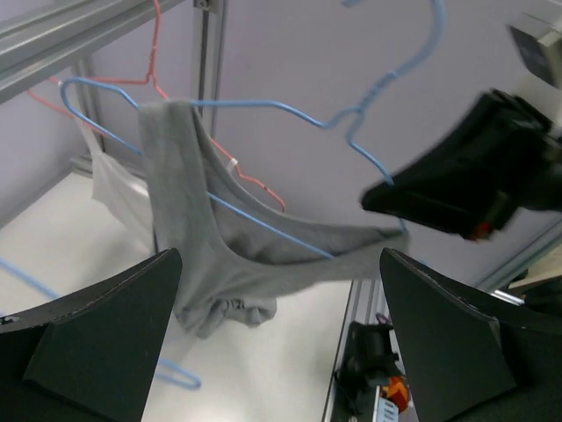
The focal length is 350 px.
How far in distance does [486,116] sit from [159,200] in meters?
0.27

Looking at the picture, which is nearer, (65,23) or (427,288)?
(427,288)

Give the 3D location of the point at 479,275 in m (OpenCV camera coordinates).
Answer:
(0.465, 0.140, 0.811)

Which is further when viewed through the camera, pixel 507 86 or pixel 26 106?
pixel 26 106

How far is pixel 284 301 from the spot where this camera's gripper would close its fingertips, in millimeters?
585

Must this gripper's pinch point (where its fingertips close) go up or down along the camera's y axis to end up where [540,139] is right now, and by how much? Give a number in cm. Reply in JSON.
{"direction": "up", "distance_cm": 6.7}

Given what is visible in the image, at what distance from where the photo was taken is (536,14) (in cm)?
21.4

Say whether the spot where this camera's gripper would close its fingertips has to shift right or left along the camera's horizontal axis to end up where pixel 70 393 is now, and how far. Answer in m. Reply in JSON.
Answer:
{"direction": "left", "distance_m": 0.045}

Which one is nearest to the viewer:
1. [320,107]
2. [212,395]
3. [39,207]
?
[212,395]

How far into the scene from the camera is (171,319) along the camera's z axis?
634 millimetres

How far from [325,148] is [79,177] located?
576 millimetres

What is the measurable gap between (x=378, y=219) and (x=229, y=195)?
1.770ft

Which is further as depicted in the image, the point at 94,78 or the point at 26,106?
the point at 94,78

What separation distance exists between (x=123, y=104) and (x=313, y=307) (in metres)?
0.63

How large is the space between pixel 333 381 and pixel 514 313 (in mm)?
616

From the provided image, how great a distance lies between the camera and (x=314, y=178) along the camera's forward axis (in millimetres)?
752

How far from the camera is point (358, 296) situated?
759 millimetres

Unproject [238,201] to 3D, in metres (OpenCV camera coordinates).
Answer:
(-0.041, -0.013, 0.314)

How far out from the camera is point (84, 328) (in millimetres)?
79

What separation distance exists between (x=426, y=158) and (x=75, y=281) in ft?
2.12

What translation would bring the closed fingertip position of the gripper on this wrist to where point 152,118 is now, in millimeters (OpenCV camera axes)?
(-96, -90, 106)

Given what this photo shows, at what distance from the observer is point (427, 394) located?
0.10 meters

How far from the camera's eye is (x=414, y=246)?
80.9 cm

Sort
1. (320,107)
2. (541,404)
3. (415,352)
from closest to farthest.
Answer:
(541,404), (415,352), (320,107)

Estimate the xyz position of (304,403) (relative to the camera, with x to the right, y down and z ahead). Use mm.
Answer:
(37, 322, 592)

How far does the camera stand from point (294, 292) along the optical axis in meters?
0.41

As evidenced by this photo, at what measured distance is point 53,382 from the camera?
2.70 inches
